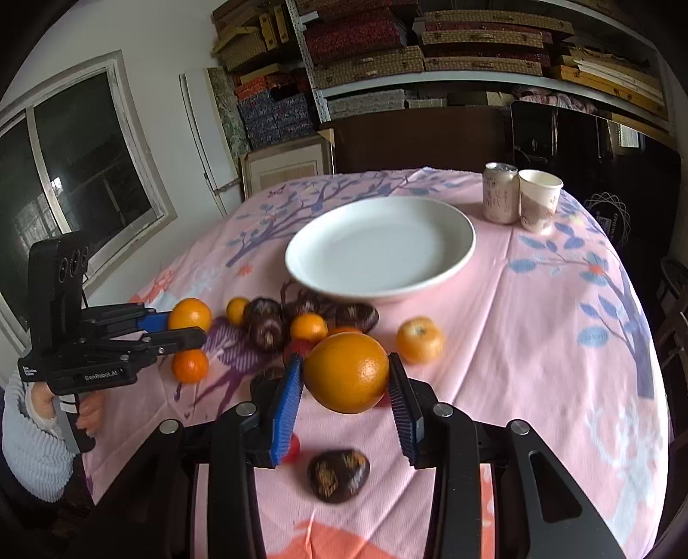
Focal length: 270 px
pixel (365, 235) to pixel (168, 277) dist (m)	0.412
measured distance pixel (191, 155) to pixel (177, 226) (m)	0.428
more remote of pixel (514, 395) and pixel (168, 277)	pixel (168, 277)
